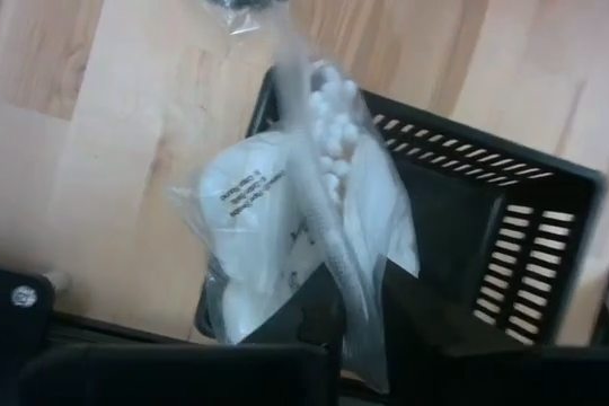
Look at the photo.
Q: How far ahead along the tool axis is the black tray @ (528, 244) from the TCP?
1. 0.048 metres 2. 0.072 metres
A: 2. 0.072 metres
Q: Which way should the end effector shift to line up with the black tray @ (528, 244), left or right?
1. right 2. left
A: 1. right
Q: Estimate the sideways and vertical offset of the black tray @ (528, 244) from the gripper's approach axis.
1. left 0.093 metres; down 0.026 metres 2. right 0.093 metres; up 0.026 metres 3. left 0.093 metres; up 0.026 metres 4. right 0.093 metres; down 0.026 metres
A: 4. right 0.093 metres; down 0.026 metres
